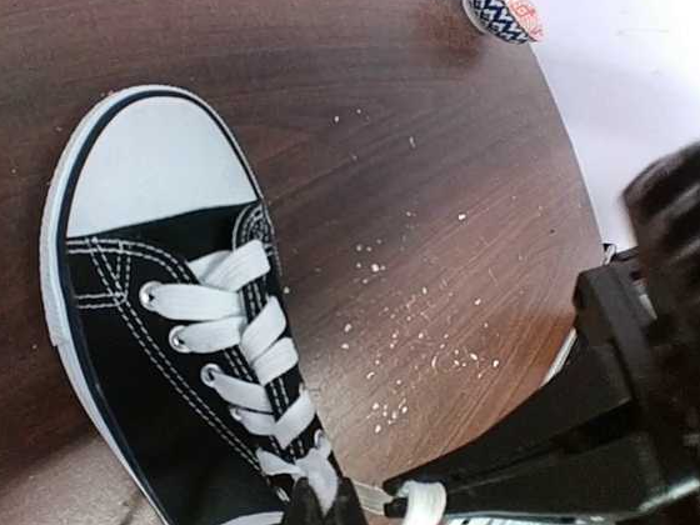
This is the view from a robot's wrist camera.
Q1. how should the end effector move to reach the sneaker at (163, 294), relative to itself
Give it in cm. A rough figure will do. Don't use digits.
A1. Five centimetres left, three centimetres up and five centimetres forward.

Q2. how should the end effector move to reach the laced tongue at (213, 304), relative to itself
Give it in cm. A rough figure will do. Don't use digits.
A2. Four centimetres left, three centimetres up and five centimetres forward.

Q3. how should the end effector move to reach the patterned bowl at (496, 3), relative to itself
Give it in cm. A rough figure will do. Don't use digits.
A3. Seventeen centimetres right, twenty centimetres up and thirty-four centimetres forward.

